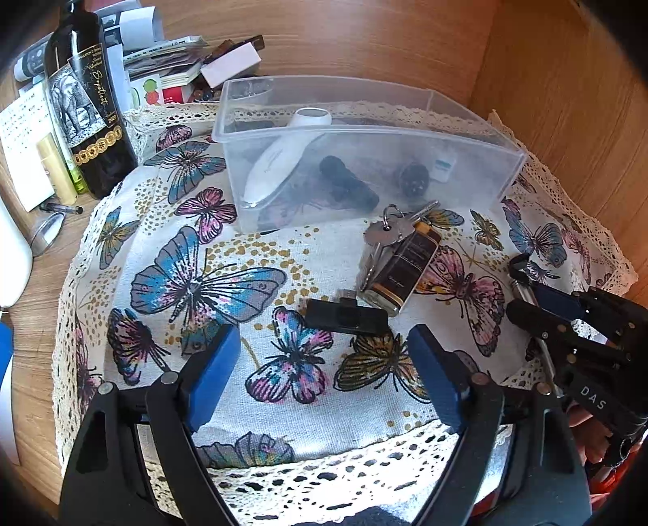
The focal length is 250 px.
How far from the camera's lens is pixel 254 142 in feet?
0.35

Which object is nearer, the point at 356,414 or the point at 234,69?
the point at 356,414

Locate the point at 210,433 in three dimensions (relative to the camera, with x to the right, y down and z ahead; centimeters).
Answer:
(-5.1, 7.8, 8.4)

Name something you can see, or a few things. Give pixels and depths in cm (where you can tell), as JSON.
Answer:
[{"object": "black USB stick", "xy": [346, 318], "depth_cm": 12.5}, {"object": "clear plastic bin", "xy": [478, 170]}, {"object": "wine bottle", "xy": [87, 105]}]

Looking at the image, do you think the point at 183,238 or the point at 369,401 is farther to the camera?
the point at 183,238

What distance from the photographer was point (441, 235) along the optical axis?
0.17 metres

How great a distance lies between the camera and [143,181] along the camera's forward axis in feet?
0.59

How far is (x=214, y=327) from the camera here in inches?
4.65

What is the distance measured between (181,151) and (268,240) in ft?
0.51

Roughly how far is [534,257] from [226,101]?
0.30 m

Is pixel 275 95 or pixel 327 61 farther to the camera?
pixel 327 61

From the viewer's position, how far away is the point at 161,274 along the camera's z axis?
0.13m

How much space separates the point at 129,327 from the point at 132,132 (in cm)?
23.6

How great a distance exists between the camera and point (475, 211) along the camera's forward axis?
0.21m

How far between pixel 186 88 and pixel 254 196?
0.22 meters

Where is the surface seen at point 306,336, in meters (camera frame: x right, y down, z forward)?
(-0.009, 0.038, 0.123)

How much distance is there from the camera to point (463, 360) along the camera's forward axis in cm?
11.8

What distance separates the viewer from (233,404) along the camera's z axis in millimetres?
95
